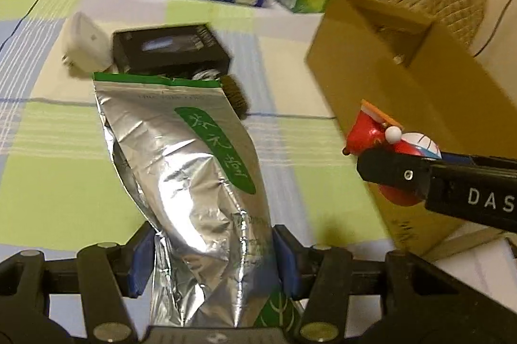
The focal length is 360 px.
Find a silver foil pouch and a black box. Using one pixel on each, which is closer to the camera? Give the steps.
Silver foil pouch: pixel (184, 158), depth: about 14.4 cm
Black box: pixel (190, 51), depth: about 39.4 cm
Compare the depths: 14.4 < 39.4
Answer: silver foil pouch
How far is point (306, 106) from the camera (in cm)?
44.7
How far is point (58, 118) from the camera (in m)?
0.347
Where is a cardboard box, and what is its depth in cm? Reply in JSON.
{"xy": [377, 51], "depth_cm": 34.3}
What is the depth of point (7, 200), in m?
0.274
